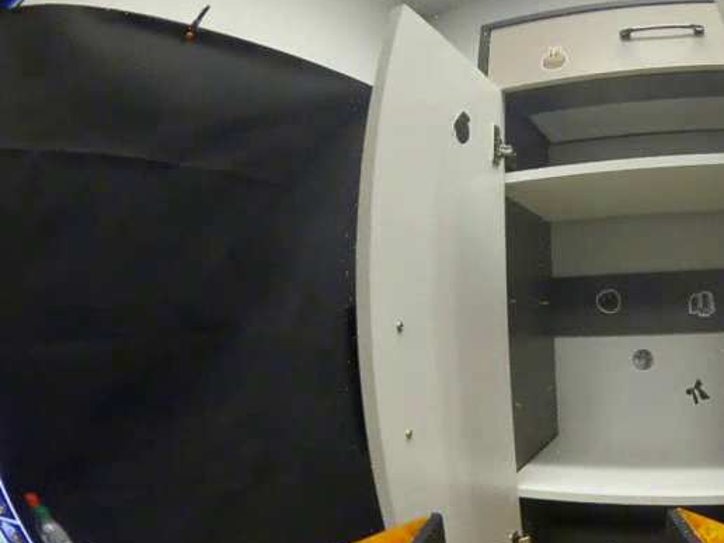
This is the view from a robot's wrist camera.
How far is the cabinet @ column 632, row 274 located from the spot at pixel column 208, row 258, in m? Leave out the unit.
0.864
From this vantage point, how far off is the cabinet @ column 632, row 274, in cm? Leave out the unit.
63.9
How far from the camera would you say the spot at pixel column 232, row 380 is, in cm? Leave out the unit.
97.4
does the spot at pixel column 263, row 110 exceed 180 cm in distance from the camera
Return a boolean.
False
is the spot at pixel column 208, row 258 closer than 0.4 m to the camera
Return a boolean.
False
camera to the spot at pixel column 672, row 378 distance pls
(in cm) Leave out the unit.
57.3
